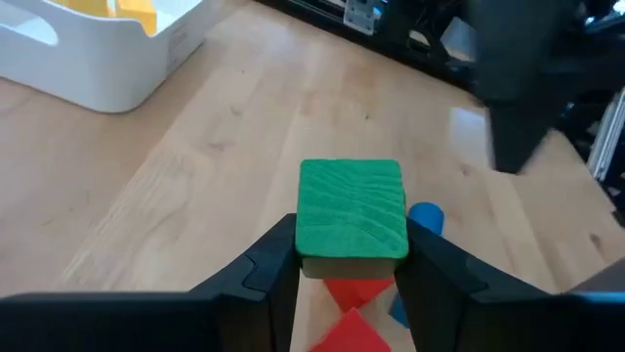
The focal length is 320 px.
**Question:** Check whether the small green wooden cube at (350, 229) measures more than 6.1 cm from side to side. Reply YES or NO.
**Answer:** NO

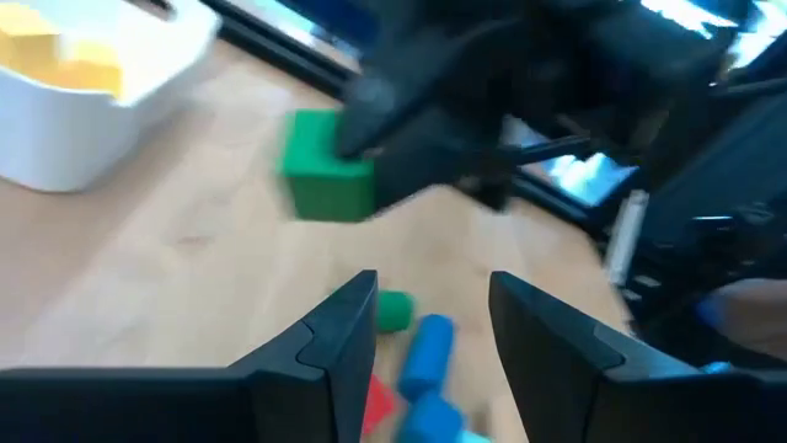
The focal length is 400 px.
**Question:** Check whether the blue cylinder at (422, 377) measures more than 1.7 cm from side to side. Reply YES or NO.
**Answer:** YES

